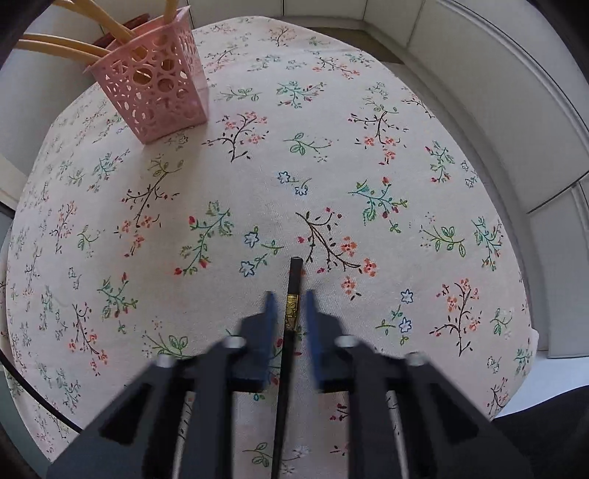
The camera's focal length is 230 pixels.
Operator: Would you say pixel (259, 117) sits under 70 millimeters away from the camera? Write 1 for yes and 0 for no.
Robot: 0
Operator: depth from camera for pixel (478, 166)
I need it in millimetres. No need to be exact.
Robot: 492
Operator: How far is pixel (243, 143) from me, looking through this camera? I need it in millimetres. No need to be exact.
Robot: 160
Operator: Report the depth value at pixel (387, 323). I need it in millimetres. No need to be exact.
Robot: 123
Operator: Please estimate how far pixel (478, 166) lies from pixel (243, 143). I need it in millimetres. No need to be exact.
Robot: 717
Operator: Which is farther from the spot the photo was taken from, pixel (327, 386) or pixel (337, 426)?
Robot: pixel (337, 426)
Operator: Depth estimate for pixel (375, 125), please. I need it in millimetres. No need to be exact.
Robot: 170
